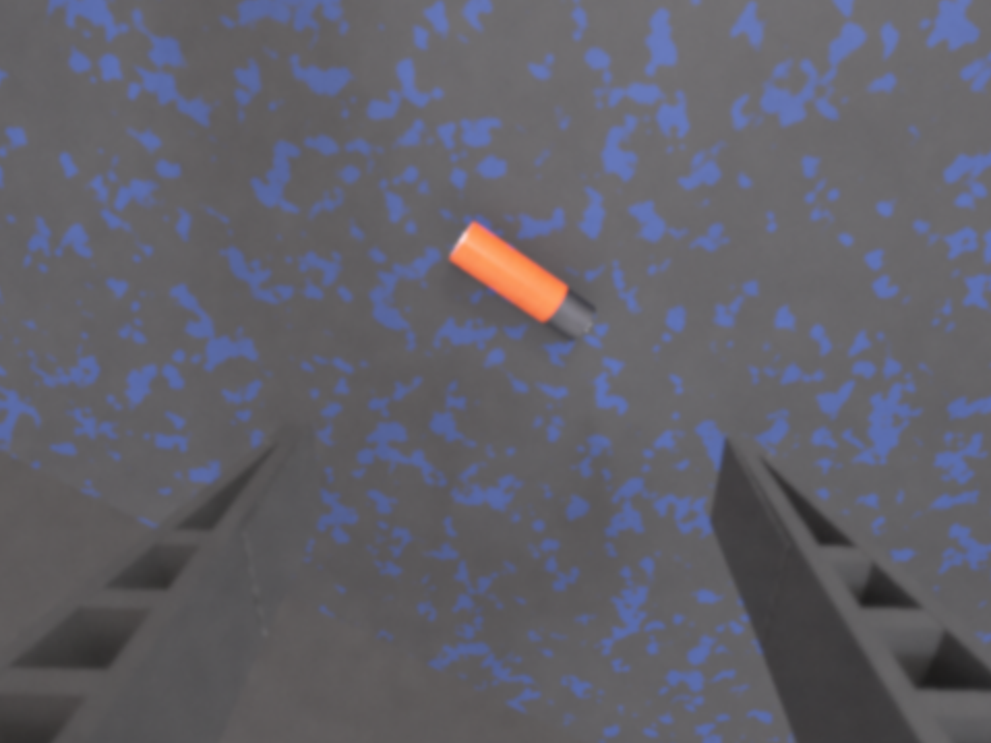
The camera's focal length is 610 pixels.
hand-frame displacement to the spot at pixel (867, 201) = 11 centimeters right / 2 centimeters up / 11 centimeters forward
fingertips → the battery = 10 centimeters
depth at the spot at pixel (298, 371) = 23 centimeters
required lateral move for the spot at pixel (298, 371) = left
